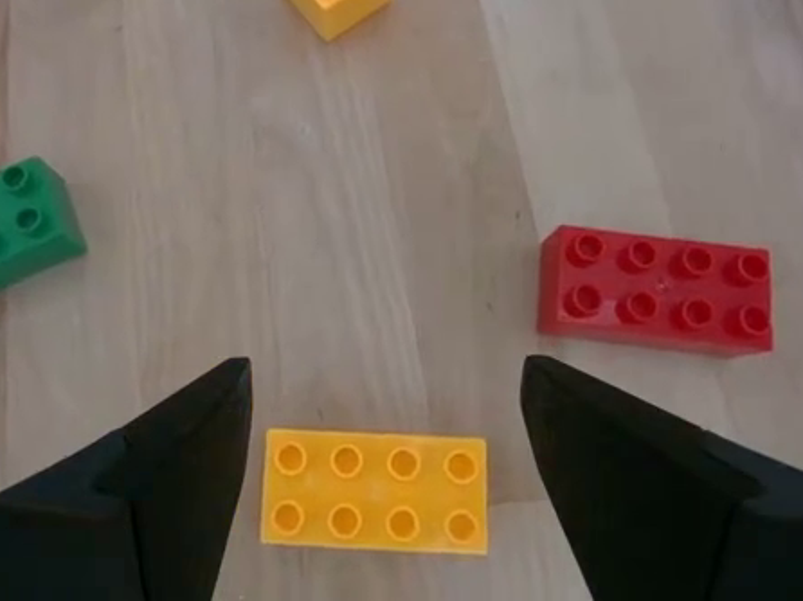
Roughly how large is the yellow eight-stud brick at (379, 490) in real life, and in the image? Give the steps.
True span ≈ 6.3 cm
Edges: (261, 485), (486, 496)
Span in pixels = √((486 - 261)² + (496 - 485)²) = 225 px
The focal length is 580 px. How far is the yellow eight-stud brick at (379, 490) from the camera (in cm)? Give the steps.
Depth = focal length · true span / span in pixels = 580 · 6.3 / 225 = 16.2 cm
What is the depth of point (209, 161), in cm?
21.1
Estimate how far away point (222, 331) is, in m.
0.196
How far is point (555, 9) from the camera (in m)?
0.221
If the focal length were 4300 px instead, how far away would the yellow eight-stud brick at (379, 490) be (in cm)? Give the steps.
Depth = focal length · true span / span in pixels = 4300 · 6.3 / 225 = 120.4 cm
